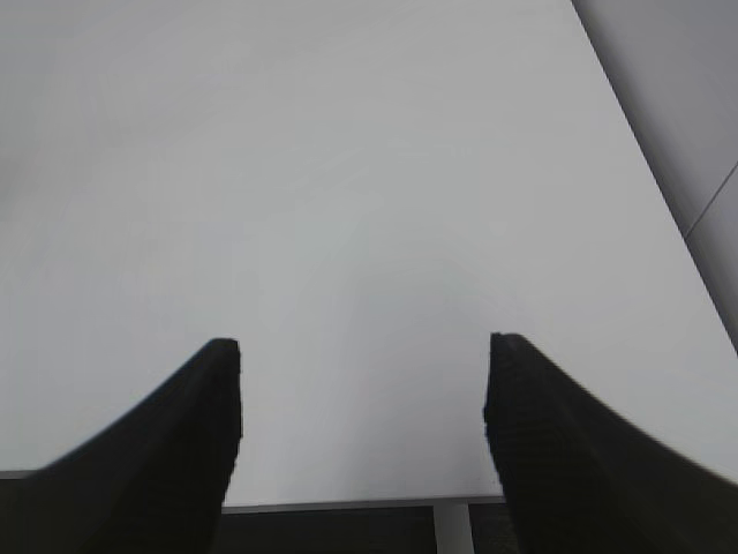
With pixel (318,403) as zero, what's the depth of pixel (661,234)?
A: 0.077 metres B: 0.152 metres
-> A: 0.077 metres
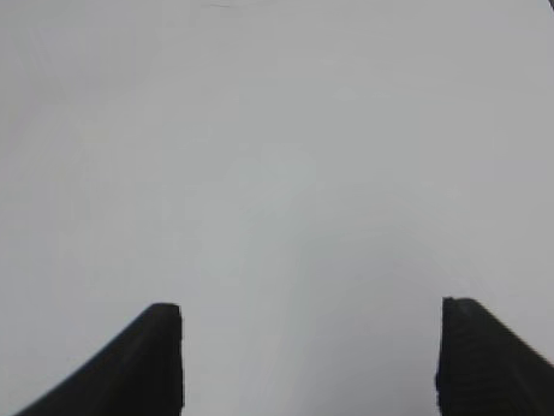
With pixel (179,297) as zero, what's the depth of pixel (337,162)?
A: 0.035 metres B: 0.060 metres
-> B: 0.060 metres
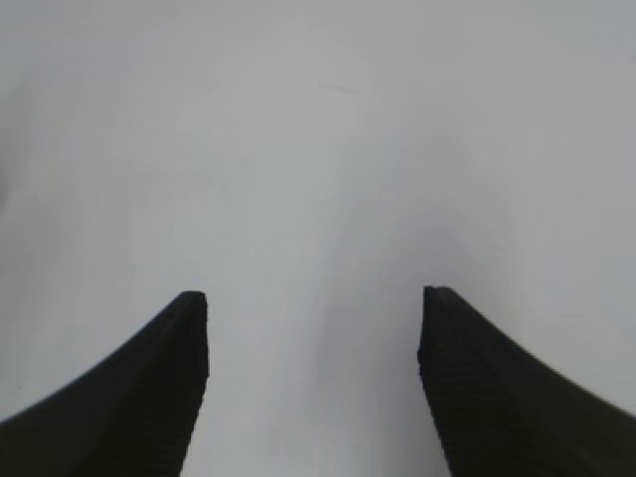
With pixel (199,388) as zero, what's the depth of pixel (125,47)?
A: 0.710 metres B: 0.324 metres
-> B: 0.324 metres
